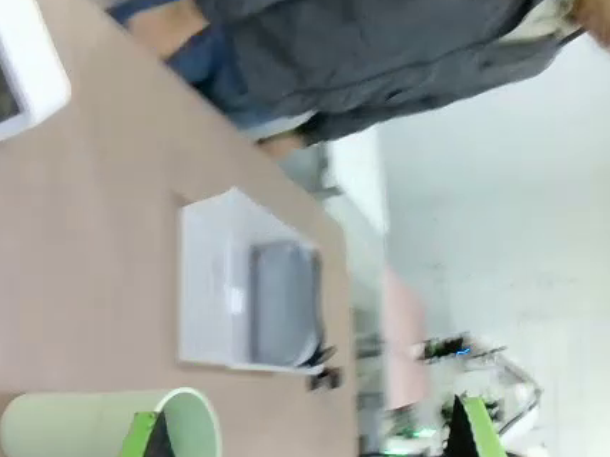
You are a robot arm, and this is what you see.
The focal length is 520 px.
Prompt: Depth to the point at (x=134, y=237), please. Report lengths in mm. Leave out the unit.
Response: 535

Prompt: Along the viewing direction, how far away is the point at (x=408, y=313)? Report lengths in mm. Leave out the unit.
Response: 2407

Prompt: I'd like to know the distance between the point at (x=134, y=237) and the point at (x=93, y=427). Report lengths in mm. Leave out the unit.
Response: 272

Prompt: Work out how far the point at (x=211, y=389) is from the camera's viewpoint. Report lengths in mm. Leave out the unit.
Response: 625

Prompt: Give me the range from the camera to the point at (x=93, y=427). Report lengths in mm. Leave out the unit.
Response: 295

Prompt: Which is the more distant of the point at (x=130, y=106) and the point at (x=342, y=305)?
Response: point at (x=342, y=305)

